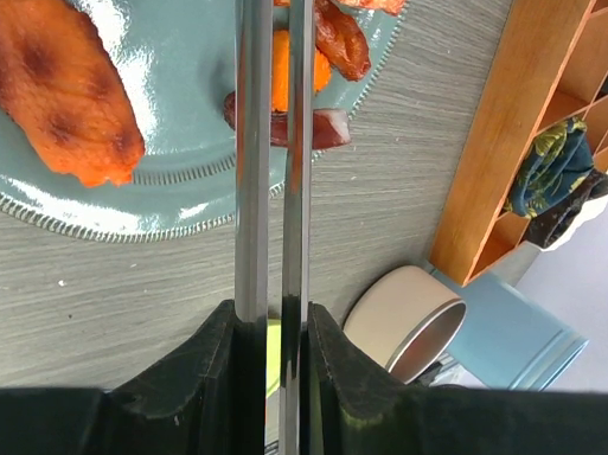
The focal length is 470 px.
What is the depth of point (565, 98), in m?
0.382
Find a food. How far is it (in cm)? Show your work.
Location: (38, 62)
Opposite edges: (9, 114), (95, 28)
Apparent size = √((95 − 9)² + (114 − 28)²) = 122 px
Physical size ≈ 3.8 cm
Distance = focal length × physical size / apparent size = 470 × 3.8 / 122 = 14.6 cm
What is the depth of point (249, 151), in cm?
10.8
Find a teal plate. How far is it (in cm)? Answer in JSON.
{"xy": [164, 23], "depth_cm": 16.9}
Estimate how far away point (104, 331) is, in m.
0.260
